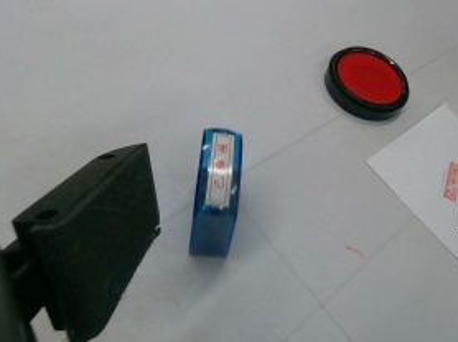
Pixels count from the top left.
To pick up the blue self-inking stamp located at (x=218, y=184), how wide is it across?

1.9 cm

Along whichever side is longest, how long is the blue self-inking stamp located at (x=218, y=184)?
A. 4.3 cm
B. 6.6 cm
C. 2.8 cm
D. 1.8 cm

B. 6.6 cm

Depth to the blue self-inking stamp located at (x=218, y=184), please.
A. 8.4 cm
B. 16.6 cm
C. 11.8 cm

B. 16.6 cm

